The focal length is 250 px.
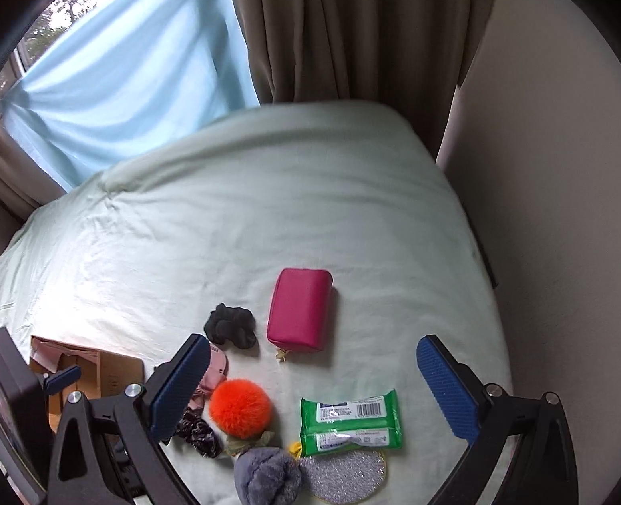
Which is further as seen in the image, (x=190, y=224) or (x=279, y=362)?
(x=190, y=224)

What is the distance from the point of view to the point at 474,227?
53.9 cm

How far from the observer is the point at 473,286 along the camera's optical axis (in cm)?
29.3

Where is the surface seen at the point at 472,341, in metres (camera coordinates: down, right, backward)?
(0.113, 0.215, -0.257)

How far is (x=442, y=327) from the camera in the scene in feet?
0.90

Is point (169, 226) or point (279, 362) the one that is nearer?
point (279, 362)

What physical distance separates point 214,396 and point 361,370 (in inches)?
6.85

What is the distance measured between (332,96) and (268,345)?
575mm

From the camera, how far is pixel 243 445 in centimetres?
20.9

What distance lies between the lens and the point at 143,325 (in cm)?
31.8

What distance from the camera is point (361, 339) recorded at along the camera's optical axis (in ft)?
0.93

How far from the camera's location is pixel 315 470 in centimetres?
19.8

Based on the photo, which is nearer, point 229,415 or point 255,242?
point 229,415

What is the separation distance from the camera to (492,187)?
0.44 m

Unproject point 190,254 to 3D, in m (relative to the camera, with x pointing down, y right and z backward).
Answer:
(0.002, -0.197, -0.370)

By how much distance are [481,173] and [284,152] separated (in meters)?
0.47

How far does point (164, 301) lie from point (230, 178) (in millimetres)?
251

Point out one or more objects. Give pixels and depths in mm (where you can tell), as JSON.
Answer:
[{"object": "green wipes pack", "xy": [351, 422], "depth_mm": 206}, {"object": "magenta pouch", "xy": [301, 308], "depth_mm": 262}, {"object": "pompom", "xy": [239, 408], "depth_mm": 212}, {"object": "silver glitter disc", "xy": [343, 474], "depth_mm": 193}, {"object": "grey fuzzy ball", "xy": [267, 478]}]
